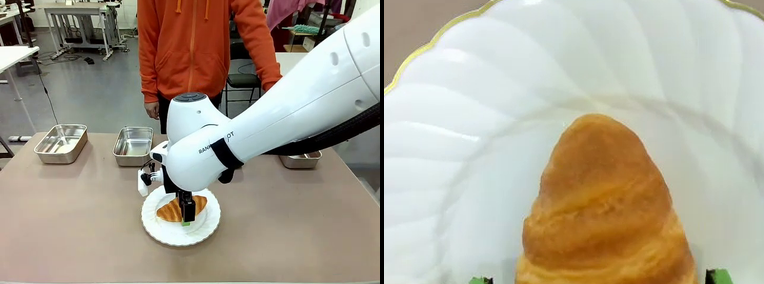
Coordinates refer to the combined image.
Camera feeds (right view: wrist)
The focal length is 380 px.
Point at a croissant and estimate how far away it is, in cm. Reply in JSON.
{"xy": [606, 266], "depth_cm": 10.6}
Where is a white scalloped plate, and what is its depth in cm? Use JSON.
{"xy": [749, 110], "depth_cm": 11.5}
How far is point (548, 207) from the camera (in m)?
0.11
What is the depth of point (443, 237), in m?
0.14
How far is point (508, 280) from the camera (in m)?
0.15
